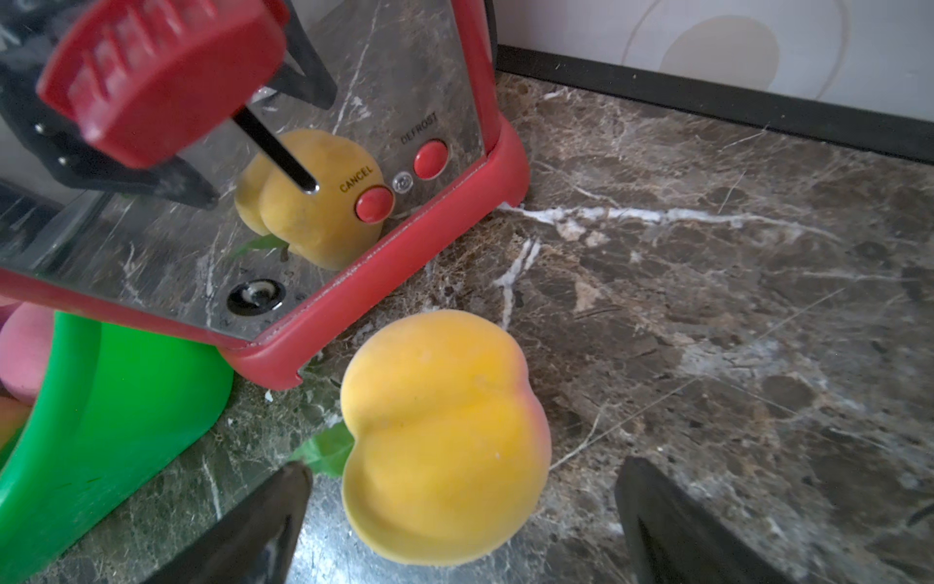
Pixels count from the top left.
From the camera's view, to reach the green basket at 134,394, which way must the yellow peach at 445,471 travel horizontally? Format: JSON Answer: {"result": "left"}
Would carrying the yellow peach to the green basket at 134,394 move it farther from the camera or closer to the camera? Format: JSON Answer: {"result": "farther"}
